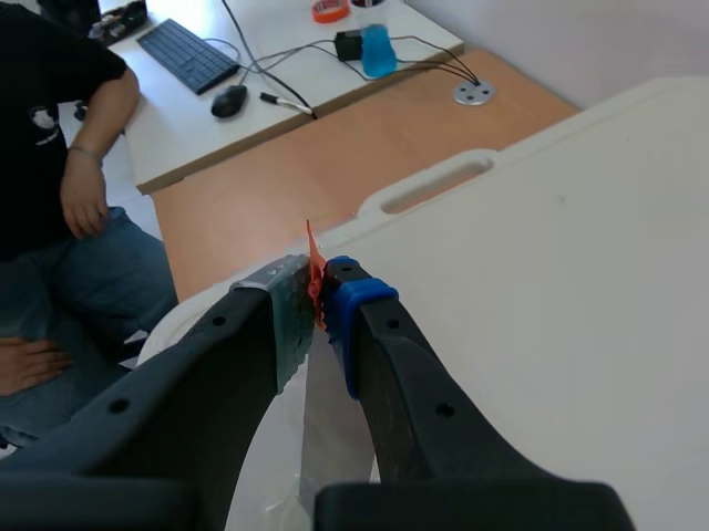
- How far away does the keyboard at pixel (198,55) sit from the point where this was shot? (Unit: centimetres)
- Roughly 99.1 cm.
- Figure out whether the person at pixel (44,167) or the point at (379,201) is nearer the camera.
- The point at (379,201).
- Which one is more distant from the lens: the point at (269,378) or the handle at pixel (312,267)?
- The handle at pixel (312,267).
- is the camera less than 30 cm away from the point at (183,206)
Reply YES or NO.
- NO.
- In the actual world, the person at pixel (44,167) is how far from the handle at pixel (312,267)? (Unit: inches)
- Roughly 36.3 in.
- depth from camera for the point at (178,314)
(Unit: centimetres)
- Roughly 32.1 cm.
